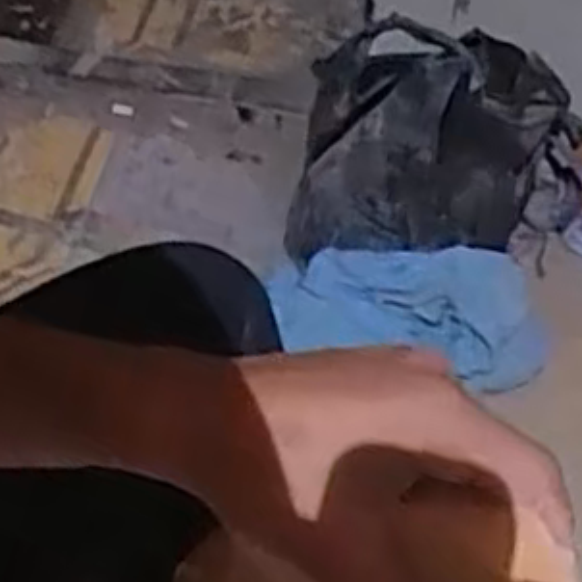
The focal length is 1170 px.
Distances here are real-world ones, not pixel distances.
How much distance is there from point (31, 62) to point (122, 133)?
0.159 m

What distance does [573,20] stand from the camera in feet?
4.826

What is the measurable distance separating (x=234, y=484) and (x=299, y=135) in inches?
43.93

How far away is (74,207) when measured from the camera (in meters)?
1.412

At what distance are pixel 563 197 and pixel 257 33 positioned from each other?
1.637 ft

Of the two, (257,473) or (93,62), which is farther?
(93,62)

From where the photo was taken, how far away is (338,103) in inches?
46.73

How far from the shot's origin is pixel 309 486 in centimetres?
37.8

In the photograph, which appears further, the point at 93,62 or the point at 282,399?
the point at 93,62

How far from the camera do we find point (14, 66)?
1513mm

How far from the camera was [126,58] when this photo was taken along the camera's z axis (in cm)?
154.0

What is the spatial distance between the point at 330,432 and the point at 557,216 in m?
1.068

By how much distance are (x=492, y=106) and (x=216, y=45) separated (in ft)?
1.830

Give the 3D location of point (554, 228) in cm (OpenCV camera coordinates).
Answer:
(31.4, -7.5, 140.2)

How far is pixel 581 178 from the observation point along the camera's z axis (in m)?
1.374

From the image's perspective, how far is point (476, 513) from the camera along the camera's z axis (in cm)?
38.4

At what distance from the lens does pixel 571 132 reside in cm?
136.4

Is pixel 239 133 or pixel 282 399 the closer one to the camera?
pixel 282 399

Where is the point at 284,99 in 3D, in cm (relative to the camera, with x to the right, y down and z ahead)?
(-0.9, -25.0, 151.6)

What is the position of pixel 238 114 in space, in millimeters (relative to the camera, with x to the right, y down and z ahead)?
(-68, -225, 1484)

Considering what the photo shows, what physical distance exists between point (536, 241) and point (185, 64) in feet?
1.661
